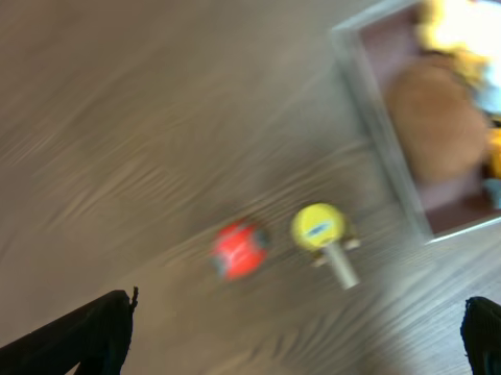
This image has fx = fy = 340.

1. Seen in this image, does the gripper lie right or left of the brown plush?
Left
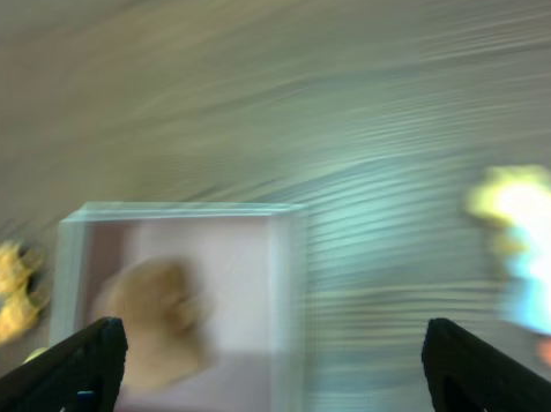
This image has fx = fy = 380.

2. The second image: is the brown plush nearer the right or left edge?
Left
